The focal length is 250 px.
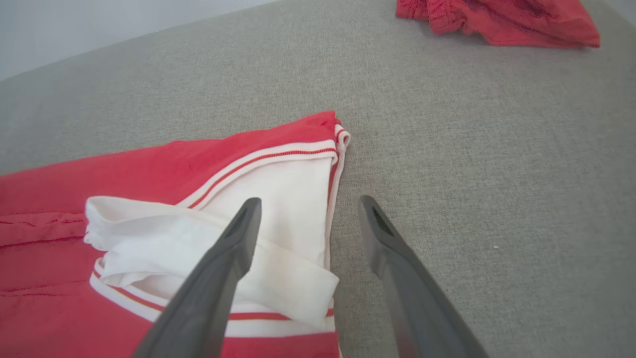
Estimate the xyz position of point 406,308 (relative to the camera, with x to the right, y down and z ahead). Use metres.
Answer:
(0.025, 0.031, 0.067)

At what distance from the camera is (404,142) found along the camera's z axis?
175 millimetres

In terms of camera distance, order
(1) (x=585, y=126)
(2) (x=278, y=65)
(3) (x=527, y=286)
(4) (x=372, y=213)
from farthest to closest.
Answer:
1. (2) (x=278, y=65)
2. (1) (x=585, y=126)
3. (3) (x=527, y=286)
4. (4) (x=372, y=213)

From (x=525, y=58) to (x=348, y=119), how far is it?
160 mm

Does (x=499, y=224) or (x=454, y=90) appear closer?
(x=499, y=224)

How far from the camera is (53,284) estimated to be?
0.542 ft

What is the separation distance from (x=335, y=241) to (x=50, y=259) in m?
0.21

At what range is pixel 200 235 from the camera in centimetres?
12.9

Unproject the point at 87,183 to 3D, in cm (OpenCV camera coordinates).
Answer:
(-18.7, -1.1, 19.1)

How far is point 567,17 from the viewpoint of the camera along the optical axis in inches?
6.91

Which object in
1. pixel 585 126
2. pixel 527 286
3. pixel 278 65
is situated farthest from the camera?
pixel 278 65

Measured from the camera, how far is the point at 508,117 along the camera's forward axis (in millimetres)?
174

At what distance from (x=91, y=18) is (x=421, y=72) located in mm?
654

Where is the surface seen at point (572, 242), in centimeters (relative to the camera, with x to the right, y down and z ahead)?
(14.6, 2.7, 13.4)

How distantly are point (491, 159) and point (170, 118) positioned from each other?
0.26 m

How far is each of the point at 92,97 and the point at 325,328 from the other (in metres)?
0.34

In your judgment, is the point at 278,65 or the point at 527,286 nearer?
the point at 527,286

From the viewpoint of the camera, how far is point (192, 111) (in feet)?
0.72

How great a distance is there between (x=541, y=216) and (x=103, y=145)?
0.35 m

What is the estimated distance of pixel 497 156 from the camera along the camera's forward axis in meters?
0.16

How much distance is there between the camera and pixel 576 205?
142 mm

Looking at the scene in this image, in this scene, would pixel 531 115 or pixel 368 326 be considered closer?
pixel 368 326

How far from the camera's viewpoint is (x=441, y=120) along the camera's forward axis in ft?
0.59
